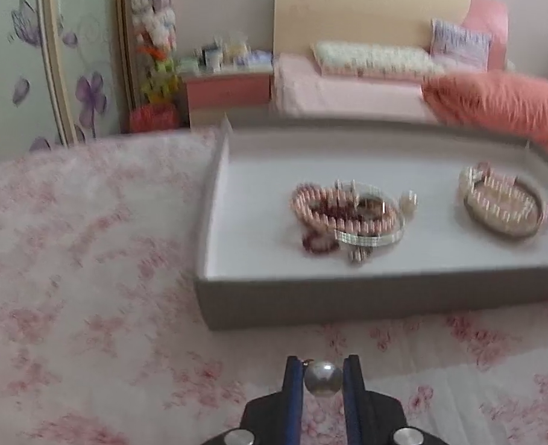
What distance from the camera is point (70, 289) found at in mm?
205

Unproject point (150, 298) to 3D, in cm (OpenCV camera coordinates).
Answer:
(-7.0, 4.0, 19.8)

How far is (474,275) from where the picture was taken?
0.530 feet

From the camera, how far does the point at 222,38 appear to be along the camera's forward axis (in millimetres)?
2008

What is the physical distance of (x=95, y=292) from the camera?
0.202m

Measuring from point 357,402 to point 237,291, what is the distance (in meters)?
0.088

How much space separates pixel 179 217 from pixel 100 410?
148 millimetres

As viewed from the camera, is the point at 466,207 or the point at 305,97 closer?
the point at 466,207

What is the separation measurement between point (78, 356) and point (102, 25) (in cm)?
201.4

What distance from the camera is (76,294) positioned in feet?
0.660

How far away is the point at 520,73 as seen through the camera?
2105 millimetres

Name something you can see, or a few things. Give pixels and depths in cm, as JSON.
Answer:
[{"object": "grey tray", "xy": [415, 298], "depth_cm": 17.0}, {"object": "silver-grey pearl bead", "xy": [323, 379], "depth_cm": 11.5}]

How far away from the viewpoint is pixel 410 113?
4.396ft

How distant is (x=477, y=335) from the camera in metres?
0.168

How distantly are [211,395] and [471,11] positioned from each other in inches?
99.37

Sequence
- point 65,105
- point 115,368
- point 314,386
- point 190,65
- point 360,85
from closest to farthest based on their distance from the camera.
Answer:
point 314,386
point 115,368
point 65,105
point 360,85
point 190,65

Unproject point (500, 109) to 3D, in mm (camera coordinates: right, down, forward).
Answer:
(714, -399, 1006)

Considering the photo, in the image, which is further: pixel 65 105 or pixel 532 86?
pixel 65 105
